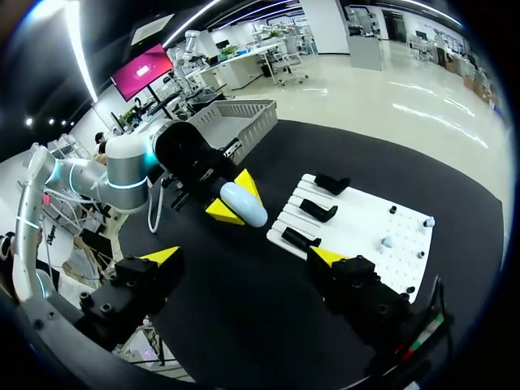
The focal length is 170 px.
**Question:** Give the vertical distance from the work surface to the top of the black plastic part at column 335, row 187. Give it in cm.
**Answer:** 4.0 centimetres

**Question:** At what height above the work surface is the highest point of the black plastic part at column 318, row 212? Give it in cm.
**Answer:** 3.9 centimetres

